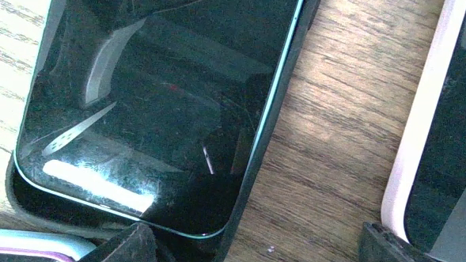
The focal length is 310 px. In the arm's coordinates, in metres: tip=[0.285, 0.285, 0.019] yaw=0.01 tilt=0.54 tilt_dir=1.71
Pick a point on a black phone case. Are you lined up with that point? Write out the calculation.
Black phone case: at (192, 260)
Where the gripper would land: (257, 238)
Offset right in the picture ≈ -0.020 m
Offset up in the picture ≈ -0.006 m
Picture right, in the arm's axes = (cos(yaw), sin(yaw)) = (cos(0.01), sin(0.01)) = (1.000, 0.010)
Picture up, in the arm's axes = (-sin(yaw), cos(yaw)) = (-0.010, 1.000)
Move = offset right × picture right + offset up × picture up = -0.020 × (1.000, 0.010) + (-0.006) × (-0.010, 1.000) = (-0.020, -0.006) m
New position = tip + move = (0.285, 0.285) + (-0.020, -0.006) = (0.265, 0.279) m
Length of the move = √((-0.020)² + (-0.006)²) = 0.021 m
Lined up (within 0.02 m)? 0.021 ≥ 0.02, so no
